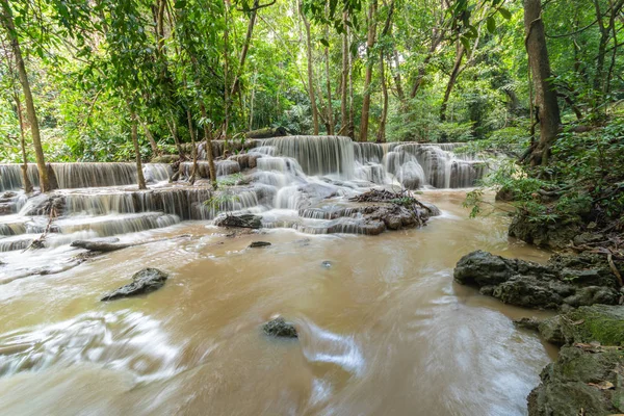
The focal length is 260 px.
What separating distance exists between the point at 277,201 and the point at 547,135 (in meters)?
6.42

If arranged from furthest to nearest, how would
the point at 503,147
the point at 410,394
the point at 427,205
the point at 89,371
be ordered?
the point at 503,147, the point at 427,205, the point at 89,371, the point at 410,394

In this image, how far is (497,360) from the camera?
1818 millimetres

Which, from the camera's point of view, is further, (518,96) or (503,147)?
(518,96)

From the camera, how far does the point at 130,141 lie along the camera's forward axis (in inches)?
458

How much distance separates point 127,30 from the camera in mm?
1963

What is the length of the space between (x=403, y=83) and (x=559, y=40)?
321 inches

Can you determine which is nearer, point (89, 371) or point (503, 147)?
point (89, 371)

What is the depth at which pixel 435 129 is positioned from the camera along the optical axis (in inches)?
515

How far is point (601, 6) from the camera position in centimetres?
684

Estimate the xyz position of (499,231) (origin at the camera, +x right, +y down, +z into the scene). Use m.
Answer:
(3.46, 0.43, 4.85)

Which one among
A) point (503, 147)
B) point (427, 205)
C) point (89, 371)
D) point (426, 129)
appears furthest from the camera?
point (426, 129)

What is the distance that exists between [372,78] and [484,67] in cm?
569

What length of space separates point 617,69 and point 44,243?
1395 cm

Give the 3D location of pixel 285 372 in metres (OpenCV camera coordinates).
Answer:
(-0.18, 1.12, 1.79)

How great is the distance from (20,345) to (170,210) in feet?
16.4

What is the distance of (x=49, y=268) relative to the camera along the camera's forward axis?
3834 mm

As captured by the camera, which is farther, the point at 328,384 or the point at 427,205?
the point at 427,205

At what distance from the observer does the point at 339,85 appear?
1705 centimetres

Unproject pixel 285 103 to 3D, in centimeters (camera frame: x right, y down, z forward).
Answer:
(-164, -648, 1633)

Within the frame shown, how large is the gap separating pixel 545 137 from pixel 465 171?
6.15 metres

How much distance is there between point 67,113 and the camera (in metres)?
7.63

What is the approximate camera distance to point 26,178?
270 inches
